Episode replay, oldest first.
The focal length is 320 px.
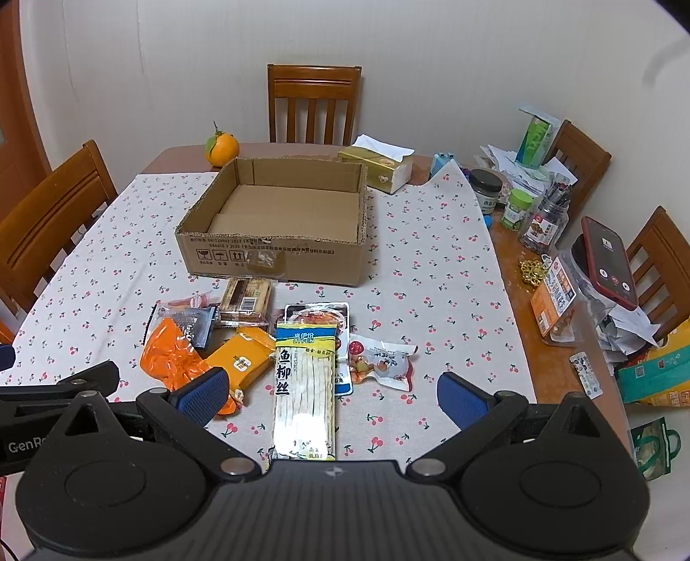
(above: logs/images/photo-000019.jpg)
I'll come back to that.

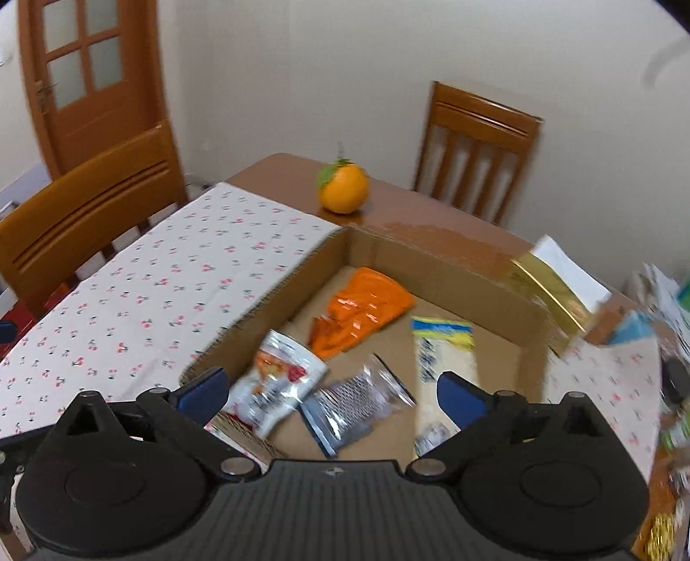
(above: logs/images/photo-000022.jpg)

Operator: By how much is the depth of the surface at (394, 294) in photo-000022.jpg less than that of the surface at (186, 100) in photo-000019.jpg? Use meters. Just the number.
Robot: 0.89
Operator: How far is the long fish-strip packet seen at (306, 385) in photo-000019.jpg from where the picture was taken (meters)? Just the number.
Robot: 0.32
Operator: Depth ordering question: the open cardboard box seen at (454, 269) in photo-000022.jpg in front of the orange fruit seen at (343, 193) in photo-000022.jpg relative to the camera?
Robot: Yes
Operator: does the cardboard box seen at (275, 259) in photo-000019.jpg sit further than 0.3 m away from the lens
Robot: Yes
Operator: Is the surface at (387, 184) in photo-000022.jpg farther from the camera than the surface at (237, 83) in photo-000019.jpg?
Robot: No
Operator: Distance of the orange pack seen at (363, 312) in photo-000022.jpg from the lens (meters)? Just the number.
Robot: 0.33
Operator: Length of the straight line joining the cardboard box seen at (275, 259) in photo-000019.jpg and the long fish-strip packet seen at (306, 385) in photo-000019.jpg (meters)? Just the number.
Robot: 0.17
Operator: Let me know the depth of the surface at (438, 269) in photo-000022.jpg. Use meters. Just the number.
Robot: 0.34
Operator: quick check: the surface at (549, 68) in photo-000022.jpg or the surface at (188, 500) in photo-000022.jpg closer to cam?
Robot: surface at (188, 500) in photo-000022.jpg
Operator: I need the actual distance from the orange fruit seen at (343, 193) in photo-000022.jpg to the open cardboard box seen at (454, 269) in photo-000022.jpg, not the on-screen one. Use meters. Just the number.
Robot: 0.21
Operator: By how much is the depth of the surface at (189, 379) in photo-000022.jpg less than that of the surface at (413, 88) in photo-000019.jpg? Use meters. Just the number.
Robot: 1.00
